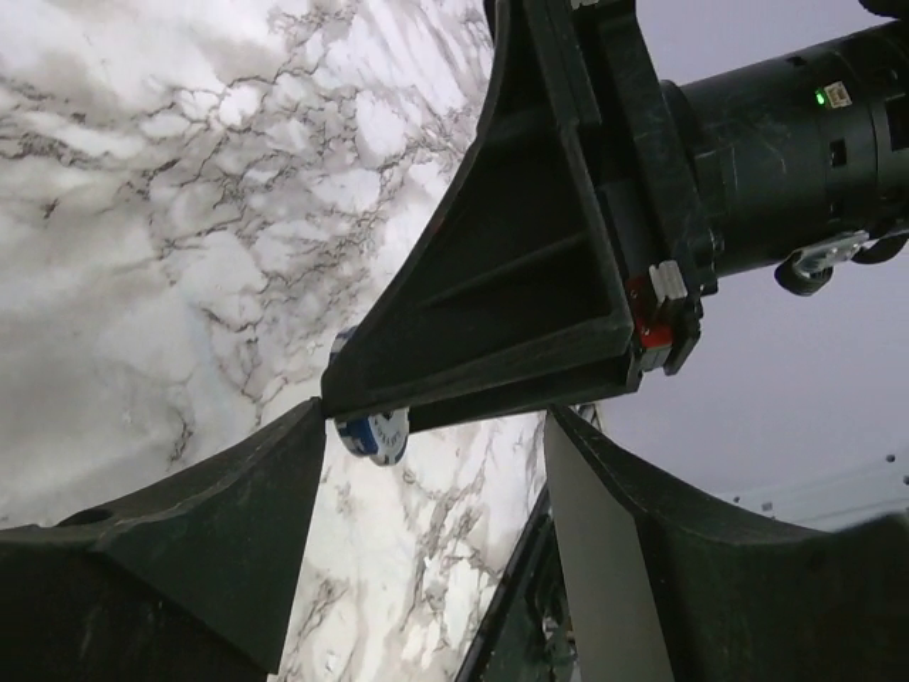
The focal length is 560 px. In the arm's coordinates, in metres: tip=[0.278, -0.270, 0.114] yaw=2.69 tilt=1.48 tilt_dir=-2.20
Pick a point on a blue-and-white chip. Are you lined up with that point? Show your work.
Blue-and-white chip: pixel (377, 436)
Where the gripper would land if lowered vertically: (377, 428)
Offset right in the image ~ 0.000 m
Offset up in the image ~ -0.002 m
Image right, in the arm's axes = (cos(yaw), sin(yaw)) = (cos(2.69), sin(2.69)) = (-0.900, 0.436)
Image up, in the arm's axes = (-sin(yaw), cos(yaw)) = (-0.436, -0.900)
Move = offset right * image right + offset up * image up = 0.000 * (-0.900, 0.436) + (-0.002) * (-0.436, -0.900) = (0.001, 0.002) m
New position = tip + move = (0.278, -0.270) + (0.001, 0.002) = (0.279, -0.268) m
Length of the move = sqrt(0.001**2 + 0.002**2) = 0.002 m
Lined up (within 0.02 m)? 0.002 < 0.02, so yes
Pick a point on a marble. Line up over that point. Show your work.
Marble: pixel (225, 169)
Where the gripper would land if lowered vertically: (377, 428)
Offset right in the image ~ -0.015 m
Offset up in the image ~ 0.125 m
Image right, in the arm's axes = (cos(yaw), sin(yaw)) = (cos(2.69), sin(2.69)) = (-0.900, 0.436)
Image up, in the arm's axes = (-sin(yaw), cos(yaw)) = (-0.436, -0.900)
Move = offset right * image right + offset up * image up = -0.015 * (-0.900, 0.436) + 0.125 * (-0.436, -0.900) = (-0.041, -0.119) m
New position = tip + move = (0.278, -0.270) + (-0.041, -0.119) = (0.237, -0.389) m
Length of the move = sqrt((-0.041)**2 + (-0.119)**2) = 0.126 m
Lined up before the move (within 0.02 m)? 0.126 >= 0.02, so no
